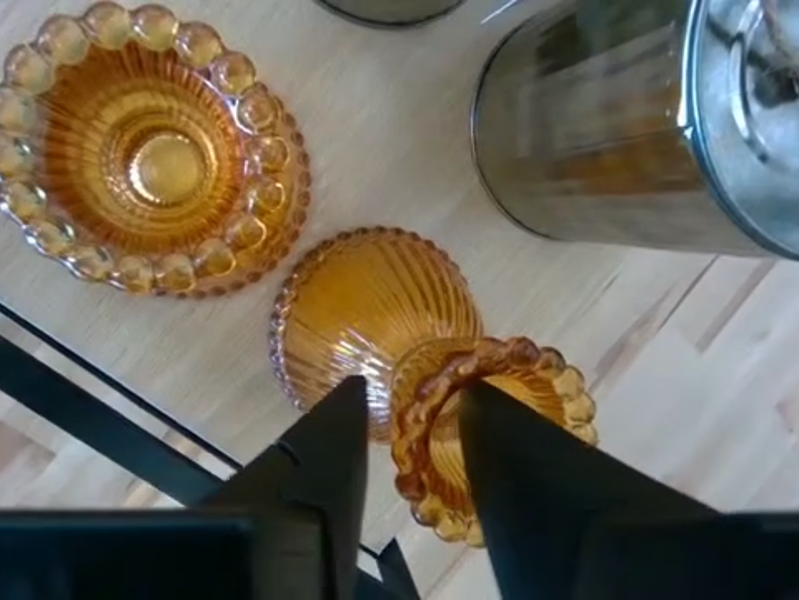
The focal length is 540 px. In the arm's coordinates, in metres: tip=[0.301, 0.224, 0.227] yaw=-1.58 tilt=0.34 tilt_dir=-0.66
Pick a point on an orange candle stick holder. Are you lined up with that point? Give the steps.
Orange candle stick holder: pixel (380, 325)
Going straight down, the gripper lands at: (417, 399)
Offset right in the picture ≈ -0.002 m
Offset up in the picture ≈ 0.012 m
Picture right, in the arm's axes = (cos(yaw), sin(yaw)) = (cos(-1.58), sin(-1.58)) = (-0.009, -1.000)
Picture up, in the arm's axes = (-sin(yaw), cos(yaw)) = (1.000, -0.009)
Move = offset right · picture right + offset up · picture up = -0.002 · (-0.009, -1.000) + 0.012 · (1.000, -0.009) = (0.012, 0.002) m
New position = tip + move = (0.301, 0.224) + (0.012, 0.002) = (0.313, 0.226) m
Distance to move = √(0.012² + 0.002²) = 0.012 m
Lined up (within 0.02 m)? 0.012 < 0.02, so yes
